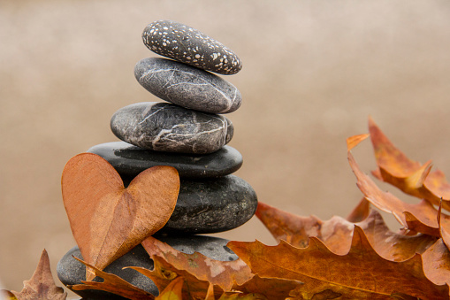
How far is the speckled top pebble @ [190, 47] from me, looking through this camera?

Approx. 31.5 centimetres.

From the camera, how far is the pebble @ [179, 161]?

Approx. 33.2 centimetres.

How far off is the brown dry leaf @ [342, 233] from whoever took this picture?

Approx. 35.5 centimetres.

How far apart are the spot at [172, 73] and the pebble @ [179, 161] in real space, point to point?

Approx. 4.2 centimetres.

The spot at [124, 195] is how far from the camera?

Approx. 30.0 centimetres.

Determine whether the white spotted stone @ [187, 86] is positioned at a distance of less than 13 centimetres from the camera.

Nope.

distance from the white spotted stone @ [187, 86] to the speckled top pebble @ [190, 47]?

Approx. 1.9 centimetres.

